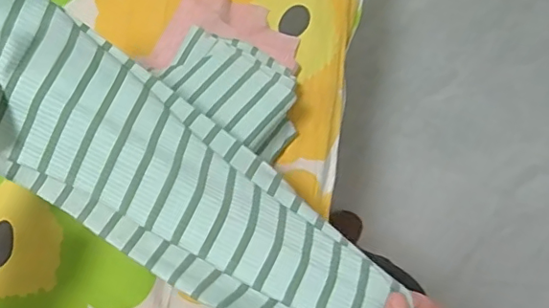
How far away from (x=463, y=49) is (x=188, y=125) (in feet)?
3.13

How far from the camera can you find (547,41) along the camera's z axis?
1262mm

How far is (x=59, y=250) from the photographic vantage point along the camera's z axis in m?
0.58

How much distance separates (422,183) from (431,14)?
39.5cm

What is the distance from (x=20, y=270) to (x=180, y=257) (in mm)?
243

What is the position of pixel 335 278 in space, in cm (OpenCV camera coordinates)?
(4.6, 9.9, 45.0)

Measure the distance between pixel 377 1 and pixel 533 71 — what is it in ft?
1.16

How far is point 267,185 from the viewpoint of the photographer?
48.8cm

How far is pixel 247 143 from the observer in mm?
543

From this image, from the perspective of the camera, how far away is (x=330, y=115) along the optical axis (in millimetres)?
651

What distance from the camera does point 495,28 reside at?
128.0 cm

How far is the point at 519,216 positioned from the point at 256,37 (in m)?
0.78

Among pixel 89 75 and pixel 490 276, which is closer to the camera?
pixel 89 75

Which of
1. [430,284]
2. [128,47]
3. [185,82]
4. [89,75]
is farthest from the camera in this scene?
[430,284]

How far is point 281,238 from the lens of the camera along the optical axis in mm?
449

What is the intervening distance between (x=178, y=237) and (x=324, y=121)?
270mm

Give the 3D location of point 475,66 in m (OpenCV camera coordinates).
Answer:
(0.425, -0.192, 1.259)

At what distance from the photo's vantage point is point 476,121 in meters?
1.20

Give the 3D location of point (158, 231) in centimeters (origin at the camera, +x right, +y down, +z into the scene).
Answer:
(-9.5, 6.3, 43.7)

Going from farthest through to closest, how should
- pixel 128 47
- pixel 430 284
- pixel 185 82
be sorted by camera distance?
pixel 430 284 → pixel 128 47 → pixel 185 82

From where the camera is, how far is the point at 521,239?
1.17m

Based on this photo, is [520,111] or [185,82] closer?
[185,82]
